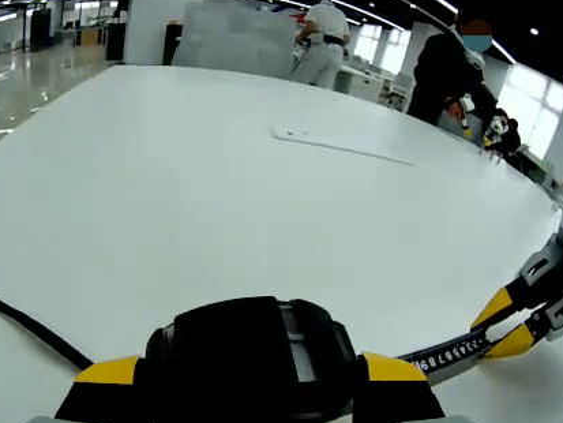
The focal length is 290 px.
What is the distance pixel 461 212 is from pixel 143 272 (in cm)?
48.6

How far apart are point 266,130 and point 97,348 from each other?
1.379 feet

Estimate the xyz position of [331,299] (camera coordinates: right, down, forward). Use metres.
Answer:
(0.039, 0.067, 0.213)

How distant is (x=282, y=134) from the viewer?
0.478 m

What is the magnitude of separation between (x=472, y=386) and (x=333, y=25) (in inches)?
102.36

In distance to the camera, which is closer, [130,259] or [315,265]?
[130,259]

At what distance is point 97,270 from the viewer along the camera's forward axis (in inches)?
6.81

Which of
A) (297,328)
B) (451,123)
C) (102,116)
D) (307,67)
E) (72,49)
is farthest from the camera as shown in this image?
(72,49)

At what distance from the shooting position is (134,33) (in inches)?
133.86

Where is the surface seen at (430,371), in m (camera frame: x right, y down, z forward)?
(0.108, 0.111, 0.161)

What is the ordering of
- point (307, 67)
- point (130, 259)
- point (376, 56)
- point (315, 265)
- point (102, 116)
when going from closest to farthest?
1. point (130, 259)
2. point (315, 265)
3. point (102, 116)
4. point (307, 67)
5. point (376, 56)

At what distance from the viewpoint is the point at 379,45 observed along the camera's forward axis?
216.77 inches

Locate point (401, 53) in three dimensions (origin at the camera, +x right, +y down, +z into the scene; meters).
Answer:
(2.718, -3.517, 5.347)

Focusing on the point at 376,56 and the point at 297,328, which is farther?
the point at 376,56

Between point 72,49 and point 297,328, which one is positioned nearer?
point 297,328

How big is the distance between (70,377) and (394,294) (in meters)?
0.251

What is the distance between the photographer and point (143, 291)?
0.570 ft

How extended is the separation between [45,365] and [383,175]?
19.08 inches

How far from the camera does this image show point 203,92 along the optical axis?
0.615m

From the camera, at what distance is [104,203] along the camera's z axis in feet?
0.759

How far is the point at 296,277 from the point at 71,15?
6261 mm

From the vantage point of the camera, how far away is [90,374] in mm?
72

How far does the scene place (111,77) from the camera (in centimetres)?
62.7
